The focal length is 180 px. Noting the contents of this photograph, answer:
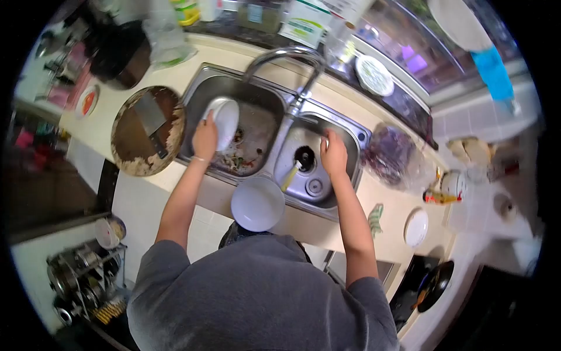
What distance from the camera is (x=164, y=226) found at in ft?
1.068

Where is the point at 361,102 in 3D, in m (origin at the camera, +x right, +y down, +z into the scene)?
(0.340, -0.292, 0.609)

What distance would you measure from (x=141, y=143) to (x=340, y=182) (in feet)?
2.090

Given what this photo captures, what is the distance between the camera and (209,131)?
1.575 feet

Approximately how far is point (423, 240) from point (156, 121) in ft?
4.454

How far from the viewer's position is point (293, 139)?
787 millimetres

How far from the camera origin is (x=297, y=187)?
78.2cm

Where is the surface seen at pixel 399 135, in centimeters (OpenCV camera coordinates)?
(50.2, -16.8, 58.5)

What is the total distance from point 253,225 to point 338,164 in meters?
0.297

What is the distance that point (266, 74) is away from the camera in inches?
23.38

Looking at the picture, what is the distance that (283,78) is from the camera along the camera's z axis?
0.602 m

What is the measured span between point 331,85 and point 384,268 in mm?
977

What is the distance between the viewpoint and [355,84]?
1.747ft

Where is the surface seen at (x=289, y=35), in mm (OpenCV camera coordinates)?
(52, -497, 487)

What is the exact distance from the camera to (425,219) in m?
0.678

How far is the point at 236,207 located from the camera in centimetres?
52.4

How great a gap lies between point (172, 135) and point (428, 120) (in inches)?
42.51
